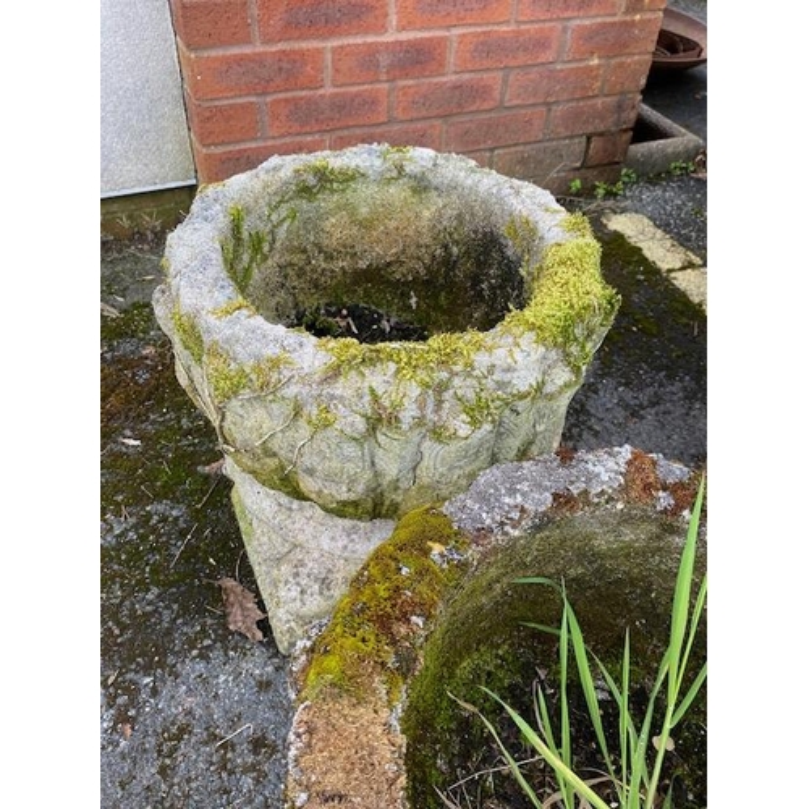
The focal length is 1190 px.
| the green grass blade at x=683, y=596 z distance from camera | 0.868 metres. |
